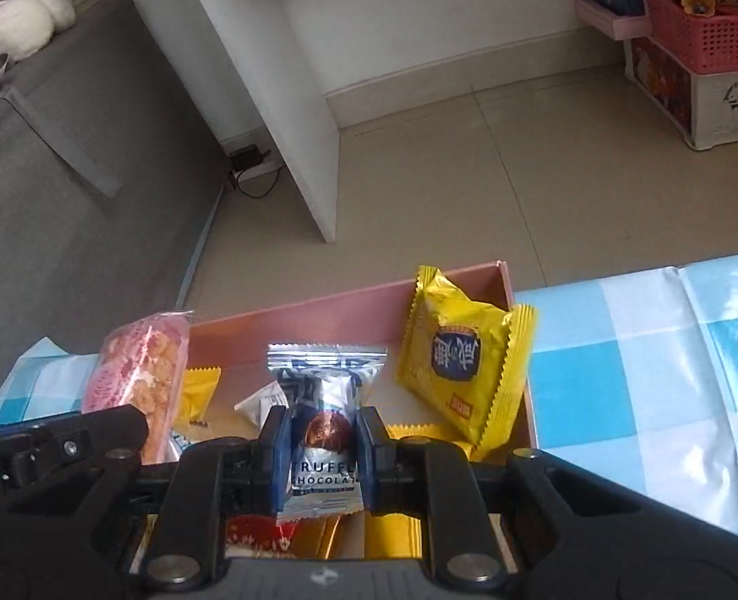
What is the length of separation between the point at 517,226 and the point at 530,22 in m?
0.546

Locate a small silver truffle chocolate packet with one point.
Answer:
(323, 425)

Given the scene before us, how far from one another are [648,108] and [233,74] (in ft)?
2.916

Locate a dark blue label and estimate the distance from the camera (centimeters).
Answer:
(460, 362), 21.0 centimeters

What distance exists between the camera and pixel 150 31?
2.944ft

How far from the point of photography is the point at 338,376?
0.145 meters

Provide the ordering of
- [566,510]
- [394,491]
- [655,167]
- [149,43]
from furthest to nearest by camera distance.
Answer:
[149,43], [655,167], [394,491], [566,510]

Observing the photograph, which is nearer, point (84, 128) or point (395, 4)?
point (84, 128)

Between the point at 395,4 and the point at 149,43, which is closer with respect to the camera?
the point at 149,43

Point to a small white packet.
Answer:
[261,403]

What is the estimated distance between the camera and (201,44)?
3.099 feet

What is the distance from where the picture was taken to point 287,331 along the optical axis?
0.972 feet

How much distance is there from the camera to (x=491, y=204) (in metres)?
0.840

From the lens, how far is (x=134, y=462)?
3.28 inches

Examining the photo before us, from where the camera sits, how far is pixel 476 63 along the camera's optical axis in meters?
1.046

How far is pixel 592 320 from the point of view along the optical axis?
265 mm

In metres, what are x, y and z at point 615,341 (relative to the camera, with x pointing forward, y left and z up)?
(0.251, -0.133, -0.022)

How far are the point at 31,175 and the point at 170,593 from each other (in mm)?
664

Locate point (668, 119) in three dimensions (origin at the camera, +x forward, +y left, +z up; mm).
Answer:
(839, -604, 353)

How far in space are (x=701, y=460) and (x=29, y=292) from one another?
659mm
